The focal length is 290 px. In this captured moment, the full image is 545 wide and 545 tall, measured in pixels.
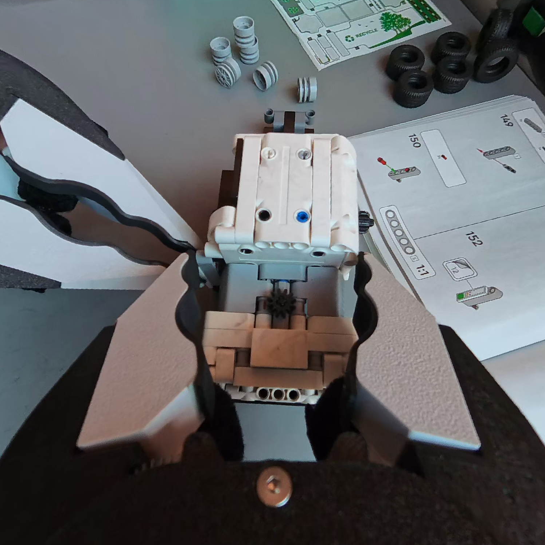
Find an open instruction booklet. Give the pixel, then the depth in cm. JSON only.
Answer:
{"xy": [497, 237], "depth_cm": 19.9}

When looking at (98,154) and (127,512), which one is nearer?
(127,512)

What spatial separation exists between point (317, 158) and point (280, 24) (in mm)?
252

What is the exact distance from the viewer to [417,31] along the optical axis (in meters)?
0.288

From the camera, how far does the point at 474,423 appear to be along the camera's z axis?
61 mm

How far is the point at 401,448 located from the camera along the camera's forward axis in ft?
0.198

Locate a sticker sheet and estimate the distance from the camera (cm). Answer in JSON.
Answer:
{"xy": [357, 10], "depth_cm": 30.2}

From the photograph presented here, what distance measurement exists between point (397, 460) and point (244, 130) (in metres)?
0.255

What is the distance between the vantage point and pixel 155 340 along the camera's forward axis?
8.4cm

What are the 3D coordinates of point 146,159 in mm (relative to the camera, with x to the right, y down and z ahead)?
(-102, -91, 246)

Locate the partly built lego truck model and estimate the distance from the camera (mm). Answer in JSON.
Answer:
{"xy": [289, 199], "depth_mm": 127}

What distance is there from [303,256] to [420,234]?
0.122 metres

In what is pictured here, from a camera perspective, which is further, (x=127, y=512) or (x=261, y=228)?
(x=261, y=228)

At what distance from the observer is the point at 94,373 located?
75mm

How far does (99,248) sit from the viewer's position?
0.134 meters

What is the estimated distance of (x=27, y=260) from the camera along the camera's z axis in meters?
0.123

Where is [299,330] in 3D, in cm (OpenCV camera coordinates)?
(1.2, 2.6, 12.8)

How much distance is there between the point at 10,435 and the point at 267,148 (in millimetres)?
224

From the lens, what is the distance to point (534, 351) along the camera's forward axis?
0.175 metres
